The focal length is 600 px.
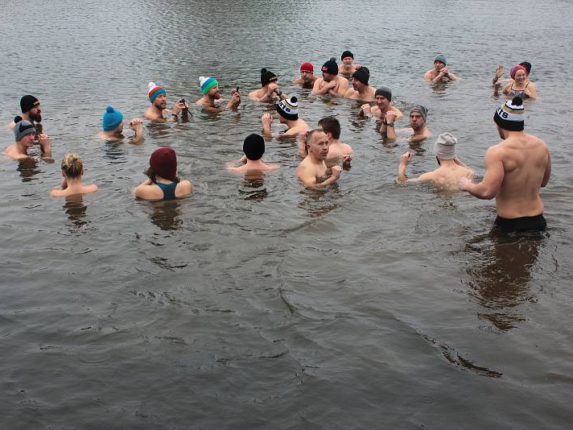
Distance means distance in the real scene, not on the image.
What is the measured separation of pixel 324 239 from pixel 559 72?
55.4 ft

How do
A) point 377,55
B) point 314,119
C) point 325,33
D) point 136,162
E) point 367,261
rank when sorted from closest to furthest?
1. point 367,261
2. point 136,162
3. point 314,119
4. point 377,55
5. point 325,33

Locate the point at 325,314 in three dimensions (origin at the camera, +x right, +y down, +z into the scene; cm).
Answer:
(44, 113, 685)

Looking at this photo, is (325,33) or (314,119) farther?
(325,33)

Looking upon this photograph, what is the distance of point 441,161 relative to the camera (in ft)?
33.6

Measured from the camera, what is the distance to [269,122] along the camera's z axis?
13.9 m

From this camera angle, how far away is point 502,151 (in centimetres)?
776

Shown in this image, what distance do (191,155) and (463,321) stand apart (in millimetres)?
7636

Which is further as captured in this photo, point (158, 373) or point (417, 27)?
point (417, 27)

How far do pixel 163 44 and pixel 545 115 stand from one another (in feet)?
55.8

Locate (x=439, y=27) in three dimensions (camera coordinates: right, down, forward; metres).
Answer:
(8.18, -9.98, 32.11)

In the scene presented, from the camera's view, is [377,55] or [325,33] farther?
[325,33]

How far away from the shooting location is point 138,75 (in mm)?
20971

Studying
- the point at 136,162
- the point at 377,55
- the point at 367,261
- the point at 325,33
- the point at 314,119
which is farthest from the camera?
the point at 325,33

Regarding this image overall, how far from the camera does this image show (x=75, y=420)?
535 cm

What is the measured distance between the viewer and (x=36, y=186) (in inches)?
441

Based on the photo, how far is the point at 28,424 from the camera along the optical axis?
17.5 feet

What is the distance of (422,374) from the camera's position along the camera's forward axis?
5.77 meters

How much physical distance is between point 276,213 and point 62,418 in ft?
16.7

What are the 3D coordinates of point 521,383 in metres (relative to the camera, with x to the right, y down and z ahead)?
(2.18, 1.57, 5.59)

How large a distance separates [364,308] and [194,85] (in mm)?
14169

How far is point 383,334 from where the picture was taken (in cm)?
646

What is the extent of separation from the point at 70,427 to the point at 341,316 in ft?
9.93
